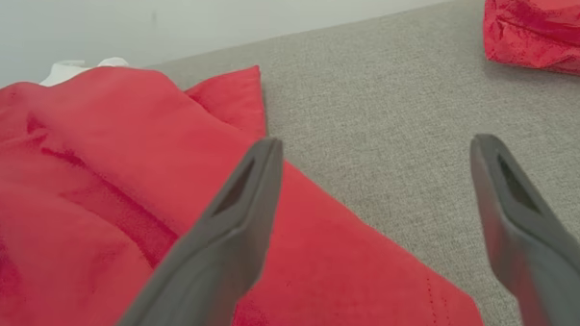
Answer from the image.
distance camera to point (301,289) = 7.1 inches
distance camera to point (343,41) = 15.8 inches
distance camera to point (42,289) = 8.9 inches
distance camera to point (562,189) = 8.1 inches
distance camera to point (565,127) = 9.4 inches
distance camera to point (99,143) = 10.9 inches
